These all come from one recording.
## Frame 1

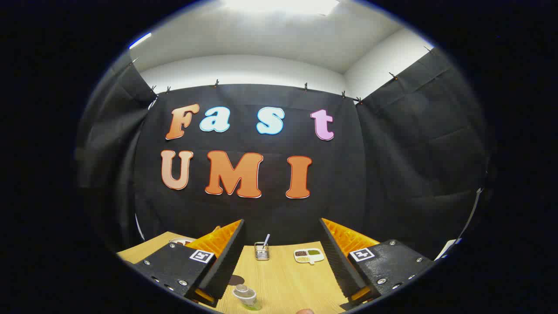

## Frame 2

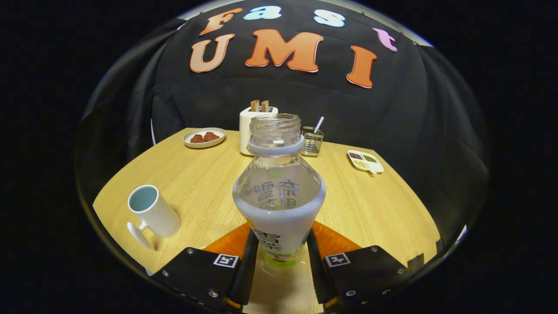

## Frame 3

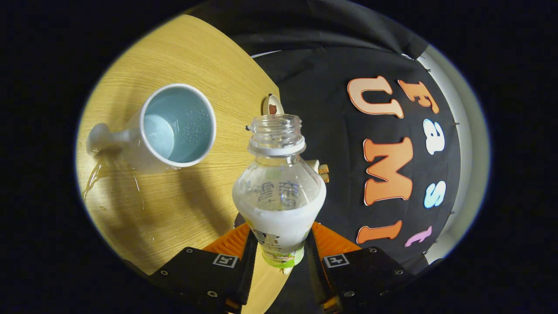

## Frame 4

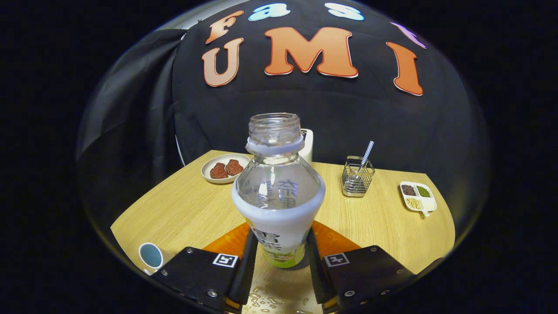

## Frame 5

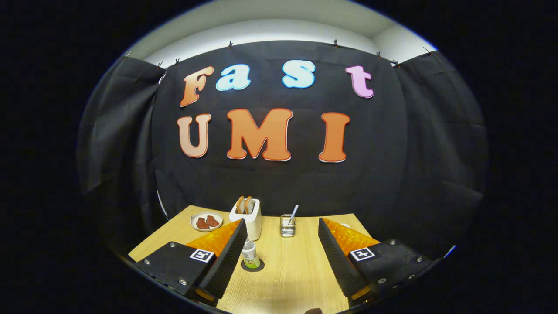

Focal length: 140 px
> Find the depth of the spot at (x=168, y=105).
Roughly 748 millimetres
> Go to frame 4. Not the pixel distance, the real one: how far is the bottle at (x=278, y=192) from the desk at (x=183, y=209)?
Roughly 394 millimetres
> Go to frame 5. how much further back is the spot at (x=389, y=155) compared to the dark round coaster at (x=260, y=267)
Roughly 304 millimetres
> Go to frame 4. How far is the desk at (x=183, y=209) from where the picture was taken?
Roughly 316 millimetres
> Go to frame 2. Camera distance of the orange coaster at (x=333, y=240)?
Roughly 98 millimetres
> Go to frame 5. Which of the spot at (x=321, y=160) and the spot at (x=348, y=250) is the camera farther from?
The spot at (x=321, y=160)
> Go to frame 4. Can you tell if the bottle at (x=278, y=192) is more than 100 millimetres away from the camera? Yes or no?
No
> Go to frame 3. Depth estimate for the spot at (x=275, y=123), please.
Roughly 73 millimetres
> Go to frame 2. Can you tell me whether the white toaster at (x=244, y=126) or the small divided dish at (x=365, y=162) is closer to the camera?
The white toaster
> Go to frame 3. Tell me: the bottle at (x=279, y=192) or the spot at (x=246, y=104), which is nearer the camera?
The bottle at (x=279, y=192)
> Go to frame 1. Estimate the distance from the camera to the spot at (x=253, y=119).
Roughly 913 millimetres
